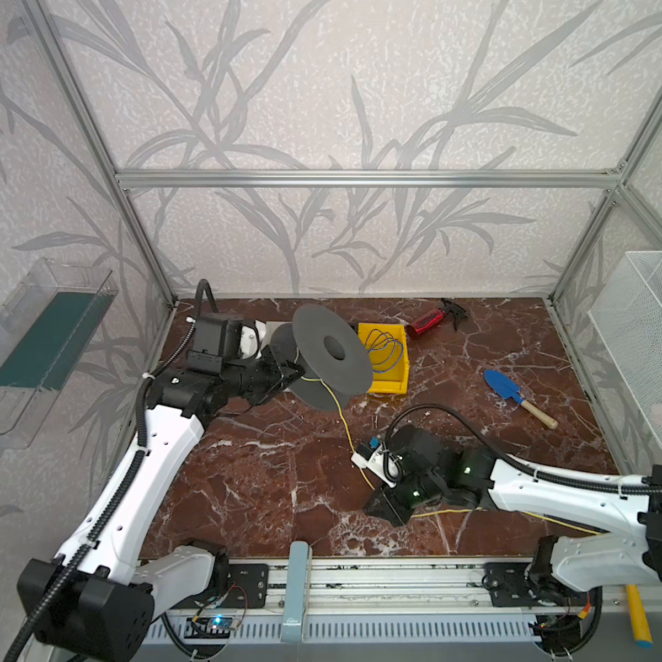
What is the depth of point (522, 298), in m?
1.25
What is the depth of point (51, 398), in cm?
63.0
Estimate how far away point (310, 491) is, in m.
0.87
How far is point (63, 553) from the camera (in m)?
0.39
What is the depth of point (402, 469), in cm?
74.3
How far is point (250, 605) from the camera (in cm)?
72.7
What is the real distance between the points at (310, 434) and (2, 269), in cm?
65.8
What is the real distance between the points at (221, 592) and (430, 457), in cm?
41.8
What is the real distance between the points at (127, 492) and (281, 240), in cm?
82.1
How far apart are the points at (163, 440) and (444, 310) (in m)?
0.87
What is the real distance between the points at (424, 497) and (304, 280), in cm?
75.9
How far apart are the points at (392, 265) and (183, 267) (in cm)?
61.5
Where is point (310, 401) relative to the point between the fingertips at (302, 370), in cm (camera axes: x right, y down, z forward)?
1.9, 5.3, -2.7
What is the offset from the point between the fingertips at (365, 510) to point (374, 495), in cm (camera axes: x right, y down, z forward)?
1.4, -4.5, -4.2
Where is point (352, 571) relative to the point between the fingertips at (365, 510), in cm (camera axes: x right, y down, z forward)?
-2.4, 12.5, 1.9
